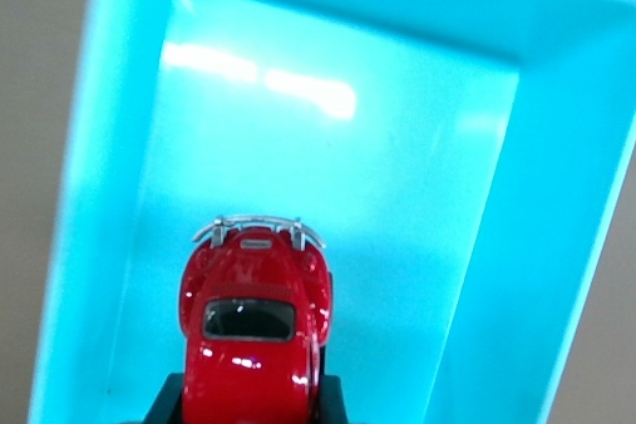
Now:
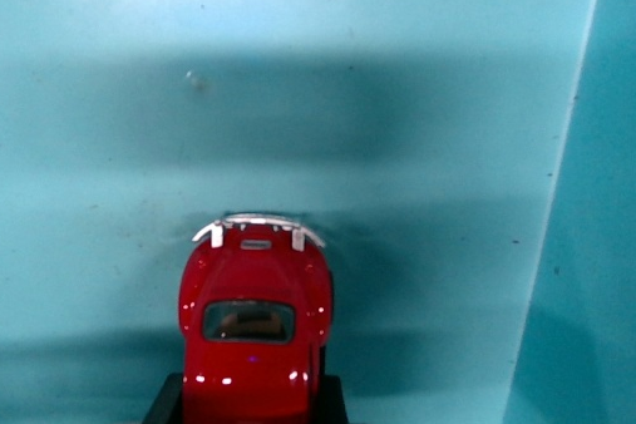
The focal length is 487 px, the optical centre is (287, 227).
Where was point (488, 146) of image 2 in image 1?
[411, 340]
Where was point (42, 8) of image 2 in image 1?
hidden
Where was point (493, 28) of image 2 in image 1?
[422, 293]
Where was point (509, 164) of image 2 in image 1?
[418, 351]
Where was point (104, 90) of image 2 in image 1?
hidden
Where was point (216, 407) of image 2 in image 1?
moved
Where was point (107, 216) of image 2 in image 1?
hidden
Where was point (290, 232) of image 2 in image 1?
moved
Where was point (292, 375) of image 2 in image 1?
moved
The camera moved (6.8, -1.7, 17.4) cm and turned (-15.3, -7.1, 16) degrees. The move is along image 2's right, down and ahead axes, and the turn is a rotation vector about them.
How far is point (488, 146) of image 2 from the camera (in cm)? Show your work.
Same point in image 1: (411, 340)
Lens distortion: small
Without the rotation = (411, 340) rotated by (15.3, 7.1, -16) degrees = (484, 164)
Disparity in y = 164 - 146 = 18 px
Pixels from centre = 164 - 227 = -63 px
Depth = (focal length · move down - pixels from centre · move ahead) / disparity = (487 · (-1.7) - (-63) · 17.4) / 18 = (-827.9 - (-1096.2)) / 18 = 268.3 / 18 = 14.9 cm
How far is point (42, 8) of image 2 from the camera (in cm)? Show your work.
Same point in image 1: hidden, so can't triangulate
Depth by eye ≈ 12.9 cm
